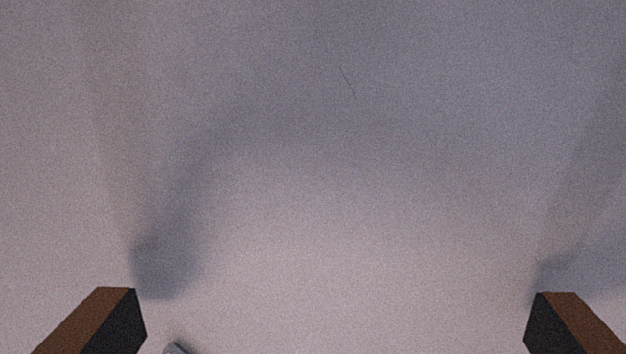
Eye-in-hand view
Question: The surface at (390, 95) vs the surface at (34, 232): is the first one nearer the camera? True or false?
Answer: true

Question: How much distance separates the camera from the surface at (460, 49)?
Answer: From the lens, the surface at (460, 49) is about 3.4 in away.

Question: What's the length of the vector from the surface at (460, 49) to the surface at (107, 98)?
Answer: The distance of the surface at (460, 49) from the surface at (107, 98) is about 3.4 in.

